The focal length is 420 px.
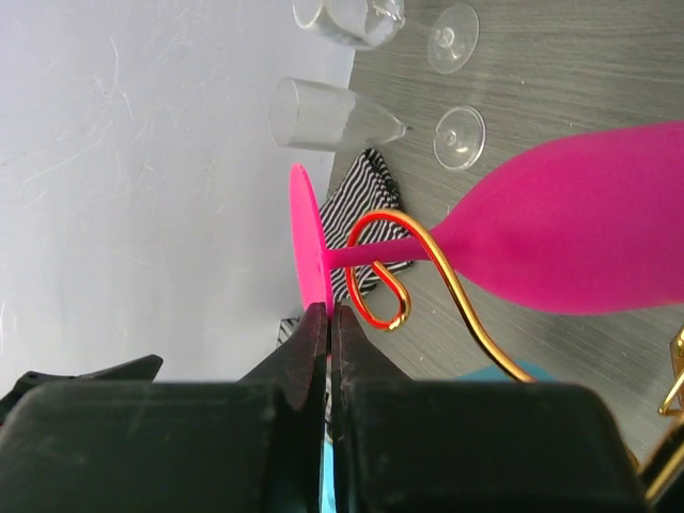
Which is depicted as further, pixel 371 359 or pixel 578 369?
pixel 578 369

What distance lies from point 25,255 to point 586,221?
63.6 centimetres

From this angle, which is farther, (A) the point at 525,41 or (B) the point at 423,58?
(B) the point at 423,58

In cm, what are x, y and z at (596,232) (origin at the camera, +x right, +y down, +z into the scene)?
(9.5, -1.1, 15.2)

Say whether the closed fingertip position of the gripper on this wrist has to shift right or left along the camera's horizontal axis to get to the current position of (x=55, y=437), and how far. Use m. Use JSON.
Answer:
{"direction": "left", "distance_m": 0.019}

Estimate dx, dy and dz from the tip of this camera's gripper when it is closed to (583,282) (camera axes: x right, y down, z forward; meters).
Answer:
(0.096, -0.010, 0.009)

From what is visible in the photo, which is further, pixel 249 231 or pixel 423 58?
pixel 249 231

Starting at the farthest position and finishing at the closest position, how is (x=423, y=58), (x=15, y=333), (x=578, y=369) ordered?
(x=15, y=333), (x=423, y=58), (x=578, y=369)

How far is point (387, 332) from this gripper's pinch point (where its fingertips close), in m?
0.433

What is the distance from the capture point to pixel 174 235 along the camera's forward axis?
2.099 ft

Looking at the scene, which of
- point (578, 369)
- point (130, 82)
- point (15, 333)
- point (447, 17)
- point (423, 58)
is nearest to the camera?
point (578, 369)

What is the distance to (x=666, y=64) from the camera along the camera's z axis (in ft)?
0.970

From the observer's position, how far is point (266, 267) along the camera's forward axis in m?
0.758

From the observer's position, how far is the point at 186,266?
0.675 meters

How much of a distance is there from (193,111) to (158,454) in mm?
612

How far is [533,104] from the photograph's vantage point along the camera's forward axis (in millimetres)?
378

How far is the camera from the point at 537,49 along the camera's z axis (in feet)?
1.220

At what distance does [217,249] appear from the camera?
2.261ft

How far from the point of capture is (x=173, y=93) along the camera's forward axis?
1.801 ft

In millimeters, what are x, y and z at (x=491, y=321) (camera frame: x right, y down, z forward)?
(159, 61, 430)

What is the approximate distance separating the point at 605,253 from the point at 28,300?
0.673 m

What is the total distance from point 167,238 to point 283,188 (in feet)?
0.660

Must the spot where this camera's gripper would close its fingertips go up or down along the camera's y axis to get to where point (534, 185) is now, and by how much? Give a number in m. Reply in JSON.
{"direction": "up", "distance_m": 0.047}

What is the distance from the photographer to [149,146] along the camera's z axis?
1.849 ft

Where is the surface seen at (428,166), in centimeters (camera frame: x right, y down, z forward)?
(10.7, -11.1, 48.8)

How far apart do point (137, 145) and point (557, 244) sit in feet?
1.807

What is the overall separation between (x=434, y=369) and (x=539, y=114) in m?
0.296
